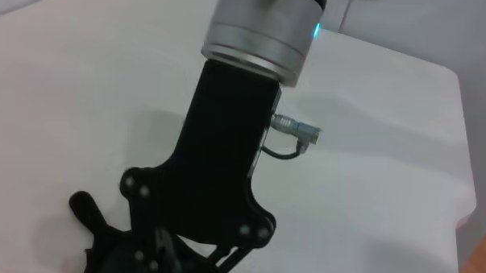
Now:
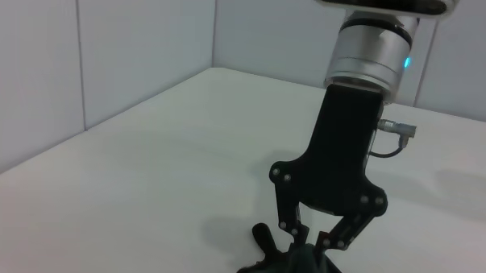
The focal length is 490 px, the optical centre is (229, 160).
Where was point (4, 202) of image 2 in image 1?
out of view
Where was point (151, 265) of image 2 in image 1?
[42, 177]
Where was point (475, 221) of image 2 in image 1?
[381, 148]
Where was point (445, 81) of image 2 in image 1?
[371, 8]
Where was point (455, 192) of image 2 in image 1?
[367, 120]
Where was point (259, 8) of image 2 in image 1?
out of view
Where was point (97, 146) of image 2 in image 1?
out of view
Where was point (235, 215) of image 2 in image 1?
[143, 129]
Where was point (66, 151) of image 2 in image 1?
out of view
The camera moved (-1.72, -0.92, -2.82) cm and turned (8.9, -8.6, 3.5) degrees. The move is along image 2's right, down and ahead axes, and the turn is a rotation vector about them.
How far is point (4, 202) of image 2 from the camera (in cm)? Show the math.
In image 1: out of view, so can't triangulate
Depth by eye ≈ 50.3 cm
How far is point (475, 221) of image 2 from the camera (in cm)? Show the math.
In image 1: (381, 148)
Lens distortion: small
With the camera's turn undone = (381, 148) rotated by (-8.9, 8.6, -3.5) degrees = (469, 214)
Shift in y = 214 - 221 = -7 px, too small to triangulate
Depth by eye ≈ 55.2 cm
